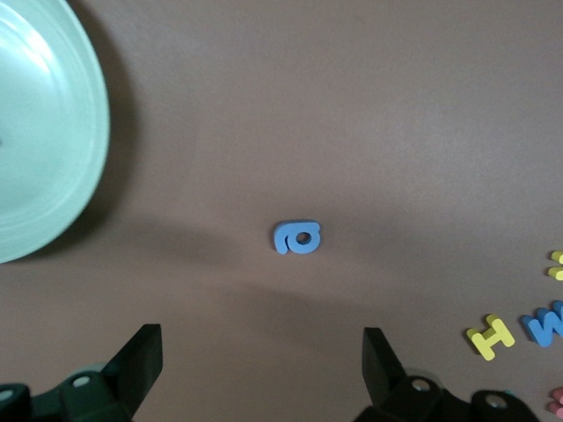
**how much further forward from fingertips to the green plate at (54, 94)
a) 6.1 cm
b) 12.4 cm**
a

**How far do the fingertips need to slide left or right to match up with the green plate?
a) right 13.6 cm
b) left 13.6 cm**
b

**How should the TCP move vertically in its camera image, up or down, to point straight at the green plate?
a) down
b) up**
b

